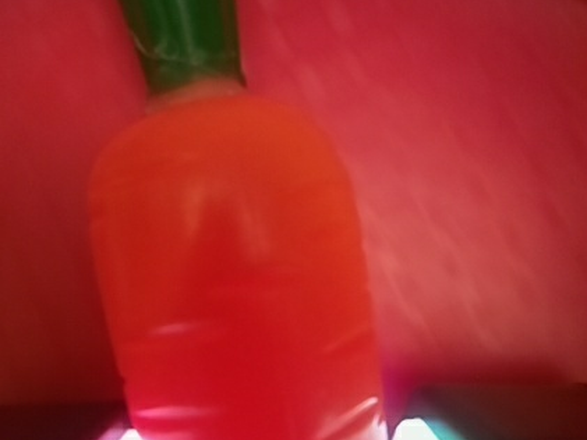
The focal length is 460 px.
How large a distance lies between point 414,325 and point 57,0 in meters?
0.075

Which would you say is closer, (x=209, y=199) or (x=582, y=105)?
(x=209, y=199)

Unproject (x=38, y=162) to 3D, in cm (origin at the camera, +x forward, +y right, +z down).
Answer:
(7.0, -4.0, -0.9)

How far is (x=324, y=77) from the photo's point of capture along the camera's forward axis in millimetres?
72

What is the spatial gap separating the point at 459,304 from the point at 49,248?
0.064 metres

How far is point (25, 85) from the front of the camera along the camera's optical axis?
7.0cm

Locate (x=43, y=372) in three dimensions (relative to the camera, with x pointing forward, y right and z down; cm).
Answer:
(6.7, -3.9, 2.4)

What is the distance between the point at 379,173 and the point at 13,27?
62 millimetres

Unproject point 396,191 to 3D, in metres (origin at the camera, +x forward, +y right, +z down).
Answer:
(0.071, 0.016, -0.004)

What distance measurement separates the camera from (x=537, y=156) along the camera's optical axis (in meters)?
0.072

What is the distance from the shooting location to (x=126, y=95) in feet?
0.232

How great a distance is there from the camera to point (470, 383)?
0.070 m

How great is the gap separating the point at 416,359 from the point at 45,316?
0.191 feet

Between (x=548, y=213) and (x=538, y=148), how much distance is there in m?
0.010

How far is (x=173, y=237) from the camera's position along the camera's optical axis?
0.175 feet

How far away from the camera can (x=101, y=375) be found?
6.8 cm

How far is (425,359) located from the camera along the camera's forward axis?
70 millimetres

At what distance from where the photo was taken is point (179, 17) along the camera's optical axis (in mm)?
63

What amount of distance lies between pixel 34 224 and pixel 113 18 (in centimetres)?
3.5
